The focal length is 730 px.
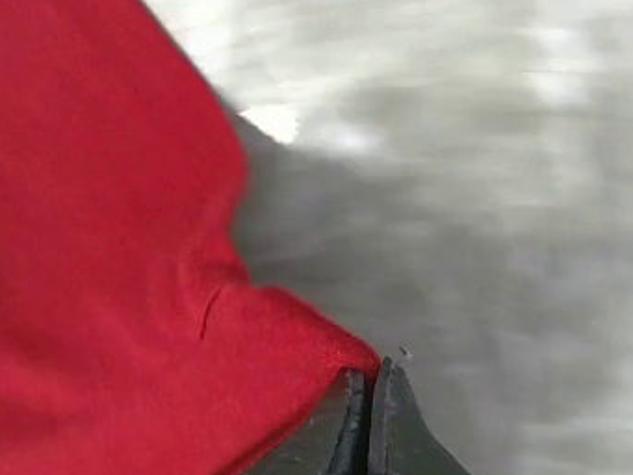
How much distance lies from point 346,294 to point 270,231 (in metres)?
0.03

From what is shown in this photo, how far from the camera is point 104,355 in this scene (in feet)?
0.82

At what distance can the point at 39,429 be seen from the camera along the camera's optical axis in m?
0.26

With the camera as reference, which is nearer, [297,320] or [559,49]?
[559,49]

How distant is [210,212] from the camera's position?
0.23 m

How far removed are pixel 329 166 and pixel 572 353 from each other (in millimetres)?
86

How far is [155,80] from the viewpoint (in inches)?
8.84

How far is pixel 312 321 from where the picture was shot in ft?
0.73

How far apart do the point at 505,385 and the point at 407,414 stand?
0.337ft

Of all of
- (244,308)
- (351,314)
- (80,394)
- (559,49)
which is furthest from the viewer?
(80,394)

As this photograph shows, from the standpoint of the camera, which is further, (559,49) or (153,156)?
(153,156)

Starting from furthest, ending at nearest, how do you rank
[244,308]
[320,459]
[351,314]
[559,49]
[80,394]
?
[80,394] > [244,308] > [351,314] > [559,49] > [320,459]

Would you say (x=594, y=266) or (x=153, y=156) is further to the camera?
(x=153, y=156)

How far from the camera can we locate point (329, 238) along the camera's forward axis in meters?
0.21

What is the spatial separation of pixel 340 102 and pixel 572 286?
0.264 feet

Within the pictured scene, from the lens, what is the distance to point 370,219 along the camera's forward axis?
204 millimetres

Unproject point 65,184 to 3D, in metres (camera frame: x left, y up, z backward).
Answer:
(0.078, 0.016, -0.239)

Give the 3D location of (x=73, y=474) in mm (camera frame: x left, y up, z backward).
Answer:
(86, -84, -263)

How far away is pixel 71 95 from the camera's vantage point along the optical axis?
0.23 metres

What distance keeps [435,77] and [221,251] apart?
0.279 feet

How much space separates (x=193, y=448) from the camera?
0.25 metres

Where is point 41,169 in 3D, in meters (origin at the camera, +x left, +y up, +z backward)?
(0.085, 0.021, -0.240)

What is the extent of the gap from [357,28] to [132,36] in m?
0.07
